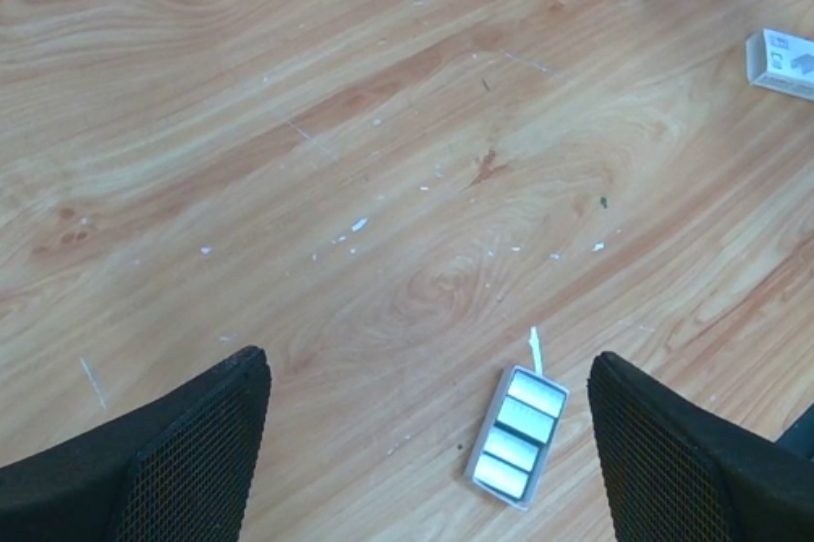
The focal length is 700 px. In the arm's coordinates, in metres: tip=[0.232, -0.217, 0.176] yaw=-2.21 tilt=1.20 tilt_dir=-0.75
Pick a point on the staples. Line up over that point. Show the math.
Staples: at (518, 437)
Where the gripper would land: (326, 429)
Offset right in the image ≈ 0.086 m
Offset up in the image ≈ -0.001 m
Image right, in the arm's axes = (cos(yaw), sin(yaw)) = (cos(-2.21), sin(-2.21)) = (-0.597, -0.803)
Image up, in the arm's axes = (-sin(yaw), cos(yaw)) = (0.803, -0.597)
Move = offset right * image right + offset up * image up = 0.086 * (-0.597, -0.803) + (-0.001) * (0.803, -0.597) = (-0.052, -0.068) m
Target = tip + move = (0.232, -0.217) + (-0.052, -0.068) = (0.180, -0.285) m
Distance to move = sqrt((-0.052)^2 + (-0.068)^2) = 0.086 m
Lined up before the move (within 0.02 m)? 0.086 >= 0.02, so no
